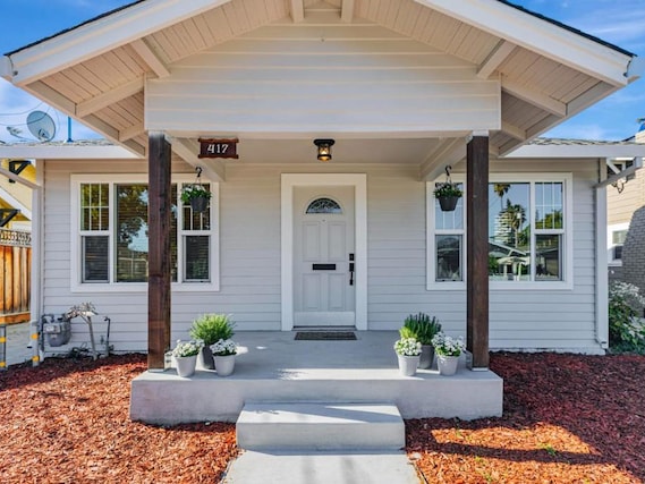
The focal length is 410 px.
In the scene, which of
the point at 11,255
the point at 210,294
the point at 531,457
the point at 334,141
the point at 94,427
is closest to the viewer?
the point at 531,457

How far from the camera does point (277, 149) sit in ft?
16.8

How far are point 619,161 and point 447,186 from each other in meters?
4.90

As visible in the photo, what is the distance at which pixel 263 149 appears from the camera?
512 centimetres

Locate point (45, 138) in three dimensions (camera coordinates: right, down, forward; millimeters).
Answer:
(-4735, -1768, 7102)

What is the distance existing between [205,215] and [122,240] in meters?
1.23

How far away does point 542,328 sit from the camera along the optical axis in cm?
575

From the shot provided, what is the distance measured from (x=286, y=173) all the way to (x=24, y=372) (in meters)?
4.12

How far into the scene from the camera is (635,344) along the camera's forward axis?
585 cm

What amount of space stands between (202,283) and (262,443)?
3109 mm

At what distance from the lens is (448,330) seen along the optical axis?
18.8ft

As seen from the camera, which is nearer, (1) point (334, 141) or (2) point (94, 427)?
(2) point (94, 427)

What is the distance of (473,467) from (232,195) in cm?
440

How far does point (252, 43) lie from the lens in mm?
3680

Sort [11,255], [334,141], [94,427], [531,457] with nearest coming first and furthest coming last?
[531,457]
[94,427]
[334,141]
[11,255]

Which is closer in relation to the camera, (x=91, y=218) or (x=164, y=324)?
(x=164, y=324)

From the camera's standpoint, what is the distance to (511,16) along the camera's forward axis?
311 centimetres

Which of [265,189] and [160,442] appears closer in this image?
[160,442]

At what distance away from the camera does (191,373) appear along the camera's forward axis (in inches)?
143

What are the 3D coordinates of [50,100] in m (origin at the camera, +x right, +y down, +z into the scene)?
(-2.27, -1.18, 3.46)

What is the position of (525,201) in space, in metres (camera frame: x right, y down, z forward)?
(2.91, -0.59, 5.87)

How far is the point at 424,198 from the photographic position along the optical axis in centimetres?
582

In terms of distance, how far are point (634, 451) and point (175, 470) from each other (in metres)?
3.27
